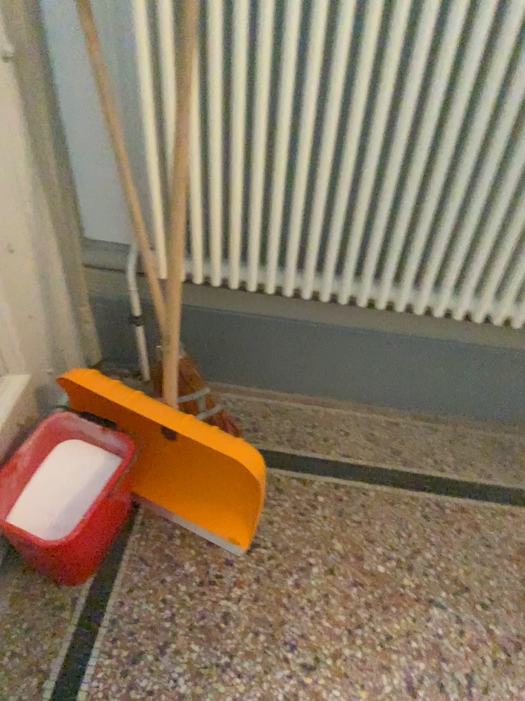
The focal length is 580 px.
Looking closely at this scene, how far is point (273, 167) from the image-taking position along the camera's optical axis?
4.03 ft

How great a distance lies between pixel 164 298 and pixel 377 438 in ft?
2.66

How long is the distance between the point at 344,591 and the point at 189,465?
18.6 inches

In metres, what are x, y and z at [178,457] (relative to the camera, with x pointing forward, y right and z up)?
(1.45, -0.21, -0.29)

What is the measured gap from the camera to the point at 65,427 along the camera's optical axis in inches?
53.6

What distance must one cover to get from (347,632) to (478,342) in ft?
2.57

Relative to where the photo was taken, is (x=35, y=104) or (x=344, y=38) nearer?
(x=344, y=38)

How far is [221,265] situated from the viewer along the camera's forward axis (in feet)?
4.59

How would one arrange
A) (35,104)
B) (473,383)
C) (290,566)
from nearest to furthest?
(35,104)
(290,566)
(473,383)

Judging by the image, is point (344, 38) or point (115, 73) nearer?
point (344, 38)

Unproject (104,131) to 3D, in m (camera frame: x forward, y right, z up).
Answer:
(1.33, -0.36, 0.49)

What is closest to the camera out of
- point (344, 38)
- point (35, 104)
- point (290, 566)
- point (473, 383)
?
point (344, 38)

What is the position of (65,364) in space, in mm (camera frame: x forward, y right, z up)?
(1584, -535, -58)

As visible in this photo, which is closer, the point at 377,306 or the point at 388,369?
the point at 377,306

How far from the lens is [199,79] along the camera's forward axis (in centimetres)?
121

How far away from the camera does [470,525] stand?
1479mm

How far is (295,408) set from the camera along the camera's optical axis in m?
1.74

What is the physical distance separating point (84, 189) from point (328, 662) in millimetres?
1235

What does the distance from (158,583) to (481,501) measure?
0.85 metres

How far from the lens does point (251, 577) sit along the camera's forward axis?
1364 mm

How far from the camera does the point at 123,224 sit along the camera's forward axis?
1511 mm

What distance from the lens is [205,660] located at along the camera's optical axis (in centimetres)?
123

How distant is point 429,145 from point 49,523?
1134mm
